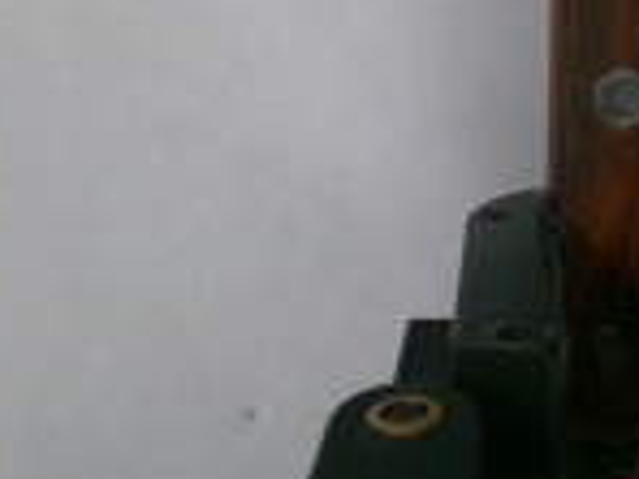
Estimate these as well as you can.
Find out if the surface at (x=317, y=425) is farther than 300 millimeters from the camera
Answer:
No.
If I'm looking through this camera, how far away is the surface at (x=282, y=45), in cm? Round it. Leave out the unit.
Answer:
13
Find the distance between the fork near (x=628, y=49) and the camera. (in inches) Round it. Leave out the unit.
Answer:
3
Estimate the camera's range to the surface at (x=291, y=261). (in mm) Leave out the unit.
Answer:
128
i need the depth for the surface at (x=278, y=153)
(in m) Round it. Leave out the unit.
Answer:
0.13
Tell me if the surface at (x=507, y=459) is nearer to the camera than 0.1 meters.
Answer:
Yes.
